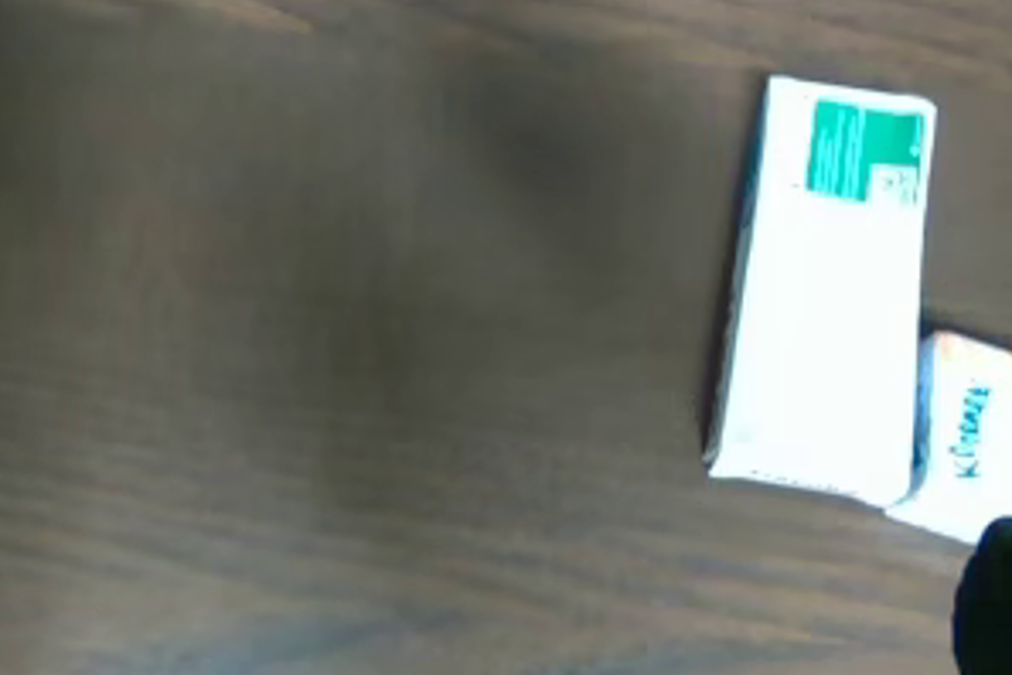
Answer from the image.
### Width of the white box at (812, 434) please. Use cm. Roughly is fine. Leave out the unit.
5

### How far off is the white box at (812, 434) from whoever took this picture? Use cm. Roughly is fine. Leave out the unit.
30

